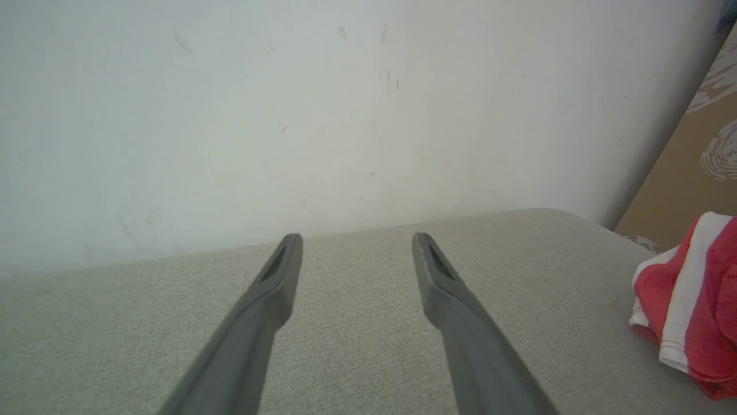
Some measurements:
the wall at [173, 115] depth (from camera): 0.36 m
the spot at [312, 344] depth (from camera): 0.24 m
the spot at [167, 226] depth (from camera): 0.42 m
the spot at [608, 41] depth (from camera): 0.58 m
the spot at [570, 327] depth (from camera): 0.27 m
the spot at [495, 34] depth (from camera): 0.48 m
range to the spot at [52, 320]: 0.24 m
